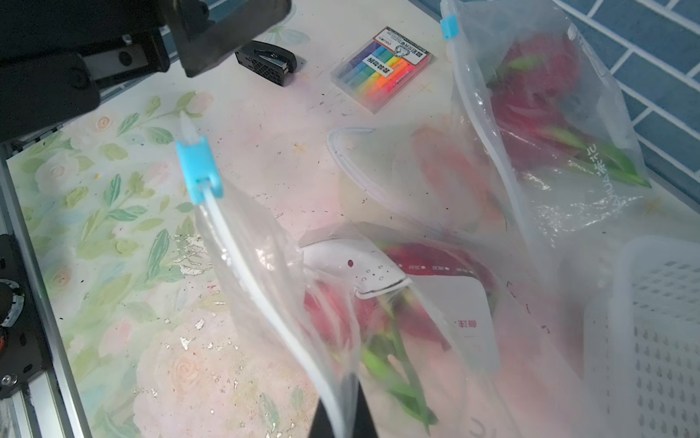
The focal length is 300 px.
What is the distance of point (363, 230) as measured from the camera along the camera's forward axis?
0.394 metres

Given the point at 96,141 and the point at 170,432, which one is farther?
the point at 96,141

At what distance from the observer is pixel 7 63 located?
0.266 ft

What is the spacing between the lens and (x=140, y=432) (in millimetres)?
311

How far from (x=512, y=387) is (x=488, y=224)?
175mm

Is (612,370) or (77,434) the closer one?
(612,370)

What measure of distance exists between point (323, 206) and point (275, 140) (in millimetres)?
131

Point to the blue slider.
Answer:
(198,168)

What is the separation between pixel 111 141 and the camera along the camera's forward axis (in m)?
0.453

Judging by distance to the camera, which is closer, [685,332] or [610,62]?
[685,332]

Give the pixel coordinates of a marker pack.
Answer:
(380, 67)

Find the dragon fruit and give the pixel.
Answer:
[338, 310]

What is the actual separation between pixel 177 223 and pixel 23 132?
347mm

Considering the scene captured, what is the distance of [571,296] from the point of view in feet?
1.187

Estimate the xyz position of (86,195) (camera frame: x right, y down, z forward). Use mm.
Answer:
(-390, -33, 419)

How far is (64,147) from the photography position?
1.480ft

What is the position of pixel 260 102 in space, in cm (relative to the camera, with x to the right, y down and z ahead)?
(-14.7, -17.7, 47.7)

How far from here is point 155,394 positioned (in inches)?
12.74

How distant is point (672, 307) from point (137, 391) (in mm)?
579

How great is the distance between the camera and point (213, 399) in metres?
0.322
